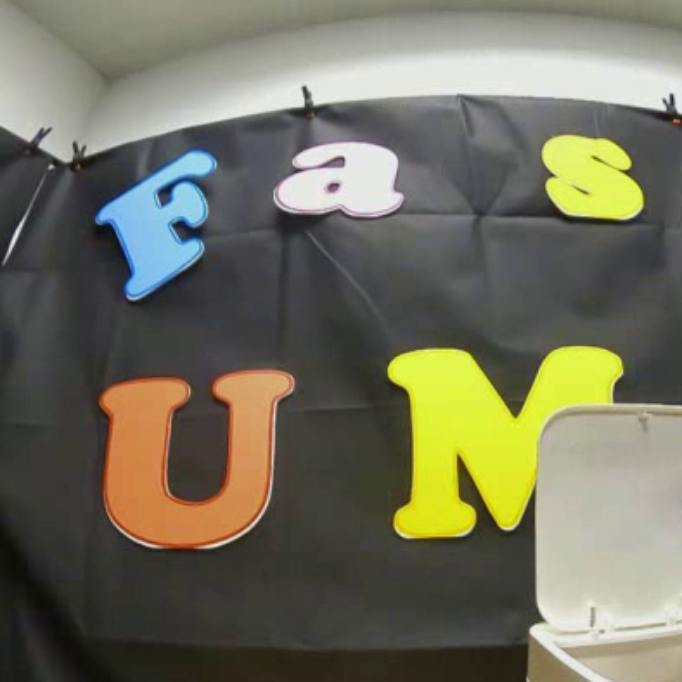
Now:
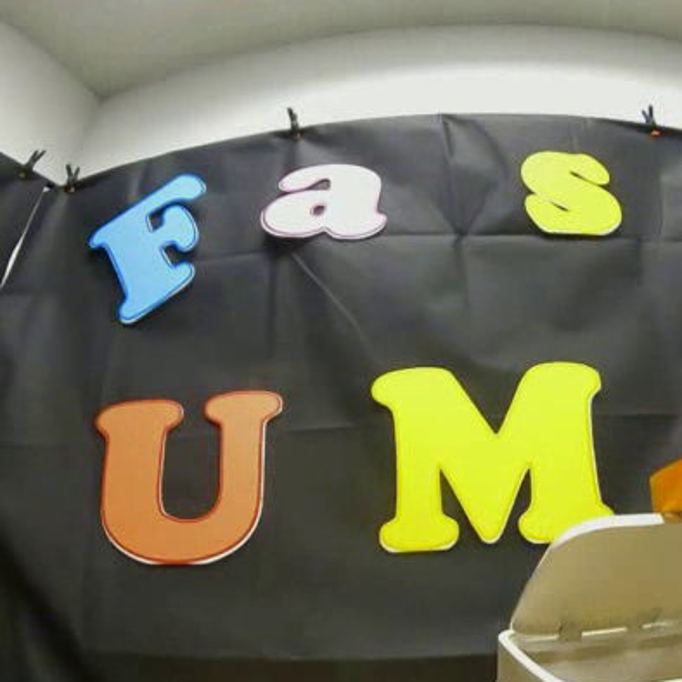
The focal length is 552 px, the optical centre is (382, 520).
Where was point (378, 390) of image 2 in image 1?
[394, 370]
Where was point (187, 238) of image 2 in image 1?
[197, 214]
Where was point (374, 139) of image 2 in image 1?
[391, 118]
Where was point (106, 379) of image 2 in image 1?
[110, 358]
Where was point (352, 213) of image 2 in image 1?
[368, 191]
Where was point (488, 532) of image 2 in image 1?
[507, 519]
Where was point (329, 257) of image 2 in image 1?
[344, 234]
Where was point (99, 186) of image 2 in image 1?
[106, 162]
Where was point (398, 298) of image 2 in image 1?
[416, 277]
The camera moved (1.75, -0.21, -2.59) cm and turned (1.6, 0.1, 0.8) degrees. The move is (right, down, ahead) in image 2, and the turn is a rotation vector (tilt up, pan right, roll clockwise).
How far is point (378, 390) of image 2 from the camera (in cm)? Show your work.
In image 1: (394, 370)
Lens distortion: too large to triangulate
Depth ≈ 76.6 cm
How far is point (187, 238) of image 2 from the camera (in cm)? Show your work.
In image 1: (197, 214)
Lens distortion: too large to triangulate
Depth ≈ 78.2 cm
